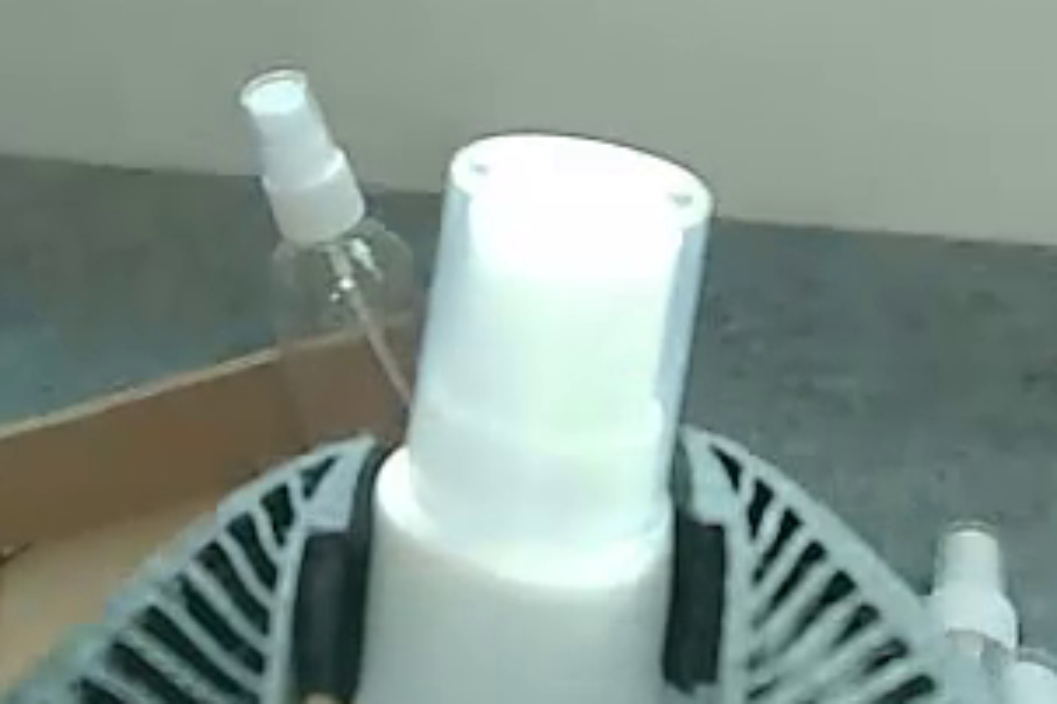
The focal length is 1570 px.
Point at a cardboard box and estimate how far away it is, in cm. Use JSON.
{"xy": [57, 506], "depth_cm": 46.7}
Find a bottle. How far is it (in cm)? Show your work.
Position in the image: (348, 288)
Opposite edges: (272, 264), (404, 245)
Apparent size = √((404 − 272)² + (264 − 245)²) = 133 px
Real size ≈ 3.5 cm
Depth = focal length × real size / apparent size = 1570 × 3.5 / 133 = 41.3 cm
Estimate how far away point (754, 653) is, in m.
0.100
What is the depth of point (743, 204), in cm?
57.0
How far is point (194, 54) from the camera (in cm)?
64.7
